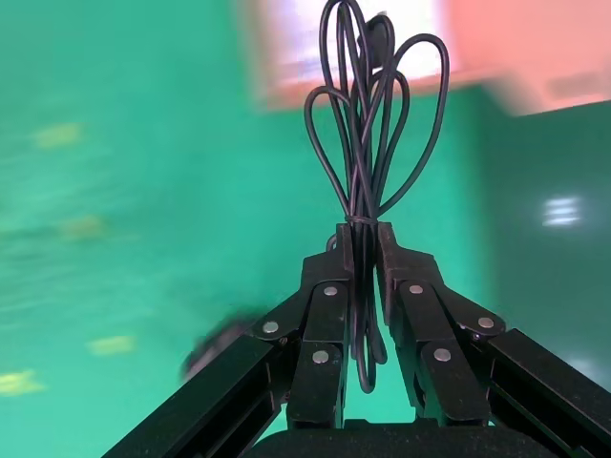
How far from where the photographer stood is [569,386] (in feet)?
0.25

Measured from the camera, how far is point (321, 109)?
0.31m

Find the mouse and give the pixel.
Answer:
(218,345)

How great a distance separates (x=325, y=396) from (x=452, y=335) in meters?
0.03

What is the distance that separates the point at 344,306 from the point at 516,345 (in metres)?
0.04

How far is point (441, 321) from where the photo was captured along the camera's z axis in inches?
3.81

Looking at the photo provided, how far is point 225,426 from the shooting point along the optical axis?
82mm

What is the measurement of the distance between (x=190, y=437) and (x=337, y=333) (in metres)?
0.04

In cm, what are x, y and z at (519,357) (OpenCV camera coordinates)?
(4.6, 2.7, 8.5)

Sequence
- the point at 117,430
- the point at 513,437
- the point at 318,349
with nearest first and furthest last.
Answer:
the point at 513,437, the point at 318,349, the point at 117,430

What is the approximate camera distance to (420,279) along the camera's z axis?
11.7 cm

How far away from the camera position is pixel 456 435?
0.208 ft

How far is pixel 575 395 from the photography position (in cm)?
7.4

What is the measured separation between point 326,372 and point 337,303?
0.03 m

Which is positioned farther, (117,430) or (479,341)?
(117,430)

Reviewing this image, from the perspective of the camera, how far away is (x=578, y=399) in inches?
2.87

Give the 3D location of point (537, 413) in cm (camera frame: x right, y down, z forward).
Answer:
(4.8, 3.8, 8.1)
